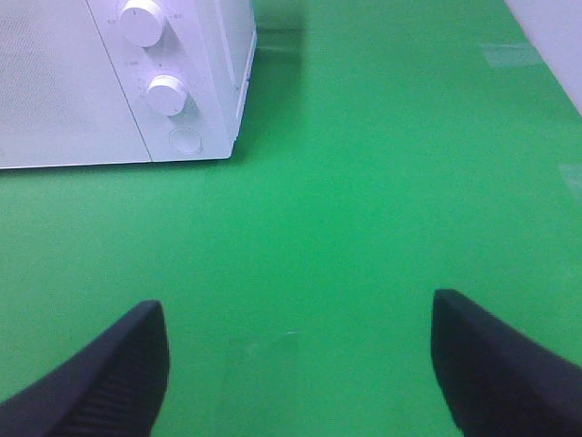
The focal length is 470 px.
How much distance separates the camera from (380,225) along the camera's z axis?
0.475 metres

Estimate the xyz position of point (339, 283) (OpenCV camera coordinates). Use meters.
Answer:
(0.044, 0.059, 0.431)

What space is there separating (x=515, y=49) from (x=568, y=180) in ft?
0.892

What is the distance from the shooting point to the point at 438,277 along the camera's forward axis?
1.417 feet

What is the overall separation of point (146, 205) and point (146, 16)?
0.193 meters

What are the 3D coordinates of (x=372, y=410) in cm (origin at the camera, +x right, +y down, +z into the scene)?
(6.0, 14.2, 35.7)

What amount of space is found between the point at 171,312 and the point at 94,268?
95 millimetres

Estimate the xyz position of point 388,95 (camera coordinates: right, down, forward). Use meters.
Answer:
(0.130, -0.164, 0.624)

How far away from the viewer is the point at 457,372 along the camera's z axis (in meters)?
0.110

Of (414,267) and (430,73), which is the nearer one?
(414,267)

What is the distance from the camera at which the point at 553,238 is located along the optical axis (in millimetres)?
458

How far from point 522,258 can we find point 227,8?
0.389 meters

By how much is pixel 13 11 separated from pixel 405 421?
0.467 metres

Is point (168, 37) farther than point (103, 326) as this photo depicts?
Yes

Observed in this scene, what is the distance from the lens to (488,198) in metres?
0.496

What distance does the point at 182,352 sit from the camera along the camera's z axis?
39.3 centimetres

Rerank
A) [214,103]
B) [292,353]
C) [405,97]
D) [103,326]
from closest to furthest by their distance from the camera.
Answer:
1. [103,326]
2. [292,353]
3. [214,103]
4. [405,97]

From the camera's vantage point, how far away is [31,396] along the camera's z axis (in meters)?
0.068

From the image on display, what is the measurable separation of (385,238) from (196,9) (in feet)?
0.887

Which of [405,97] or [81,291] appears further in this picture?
[405,97]

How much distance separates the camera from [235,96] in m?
0.549

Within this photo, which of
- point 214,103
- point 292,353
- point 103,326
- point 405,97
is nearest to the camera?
point 103,326

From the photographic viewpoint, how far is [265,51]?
2.325 ft
